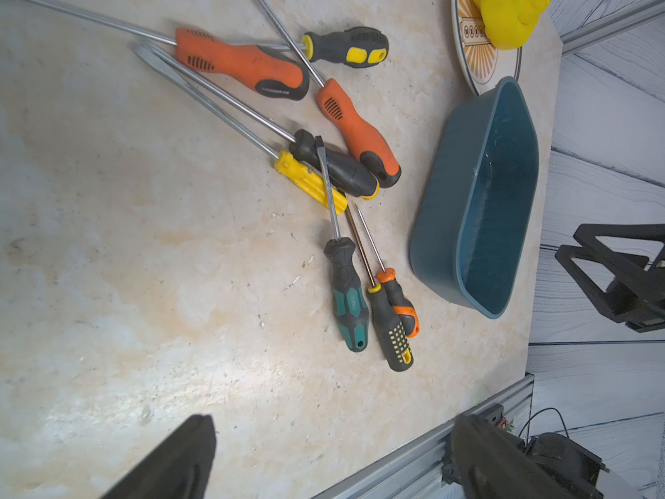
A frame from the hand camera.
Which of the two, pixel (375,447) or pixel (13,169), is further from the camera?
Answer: Pixel (375,447)
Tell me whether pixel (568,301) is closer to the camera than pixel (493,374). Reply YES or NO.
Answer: NO
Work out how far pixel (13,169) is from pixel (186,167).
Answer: 7.4 centimetres
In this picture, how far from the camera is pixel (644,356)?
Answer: 58.7 centimetres
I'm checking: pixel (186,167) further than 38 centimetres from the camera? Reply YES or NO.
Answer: NO
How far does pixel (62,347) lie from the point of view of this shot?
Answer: 13.8 centimetres
